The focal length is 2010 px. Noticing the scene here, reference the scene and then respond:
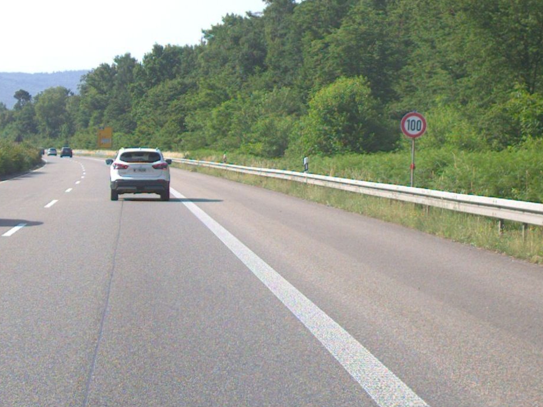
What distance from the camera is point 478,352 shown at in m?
15.5

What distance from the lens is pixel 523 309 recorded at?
65.1ft

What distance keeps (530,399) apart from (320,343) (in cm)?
350

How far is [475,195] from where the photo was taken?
36574 mm

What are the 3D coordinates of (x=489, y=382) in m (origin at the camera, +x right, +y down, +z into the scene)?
(1.44, 1.18, 13.49)

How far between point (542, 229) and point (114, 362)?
16.9 m

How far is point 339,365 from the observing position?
14.4m

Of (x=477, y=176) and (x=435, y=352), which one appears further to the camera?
(x=477, y=176)

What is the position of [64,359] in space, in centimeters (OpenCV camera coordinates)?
(-150, 112, 1454)

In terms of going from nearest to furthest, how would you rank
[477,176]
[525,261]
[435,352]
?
[435,352]
[525,261]
[477,176]

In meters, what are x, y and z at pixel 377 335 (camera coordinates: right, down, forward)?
(0.87, 1.09, 16.70)

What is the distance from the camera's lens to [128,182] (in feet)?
193

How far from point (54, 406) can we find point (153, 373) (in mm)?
1791

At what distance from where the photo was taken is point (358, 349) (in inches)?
610

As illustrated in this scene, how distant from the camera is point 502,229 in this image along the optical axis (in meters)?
33.4

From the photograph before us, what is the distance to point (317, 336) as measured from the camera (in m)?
16.6

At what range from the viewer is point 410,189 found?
4621 centimetres

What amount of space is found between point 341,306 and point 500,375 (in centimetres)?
594

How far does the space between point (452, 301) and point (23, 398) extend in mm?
9012

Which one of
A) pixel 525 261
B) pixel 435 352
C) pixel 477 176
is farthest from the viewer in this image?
pixel 477 176

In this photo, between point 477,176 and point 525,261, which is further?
point 477,176

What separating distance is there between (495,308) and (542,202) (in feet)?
44.6
